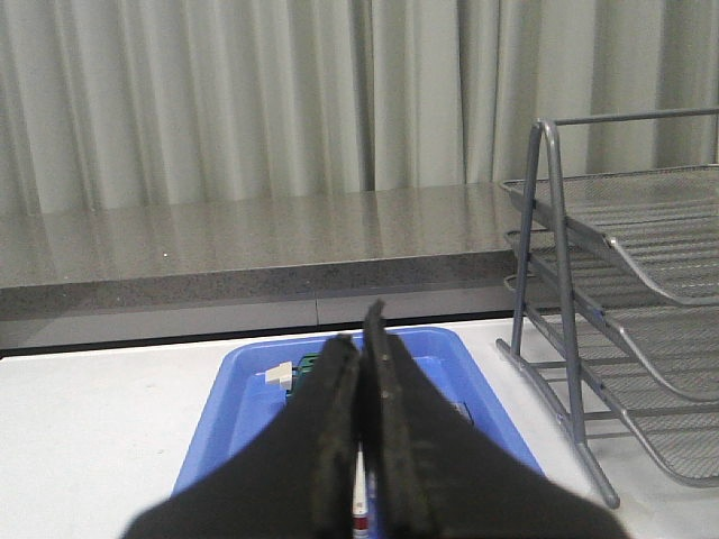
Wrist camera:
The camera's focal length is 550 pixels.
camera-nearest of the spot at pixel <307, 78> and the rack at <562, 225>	The rack at <562, 225>
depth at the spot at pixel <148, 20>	123.1 cm
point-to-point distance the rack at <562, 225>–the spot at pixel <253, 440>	40.8 cm
